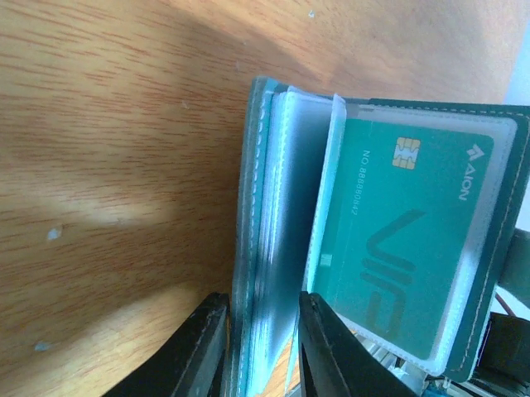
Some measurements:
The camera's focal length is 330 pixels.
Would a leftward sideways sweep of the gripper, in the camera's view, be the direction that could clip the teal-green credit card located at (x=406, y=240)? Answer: no
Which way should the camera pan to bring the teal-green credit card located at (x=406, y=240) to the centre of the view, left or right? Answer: right
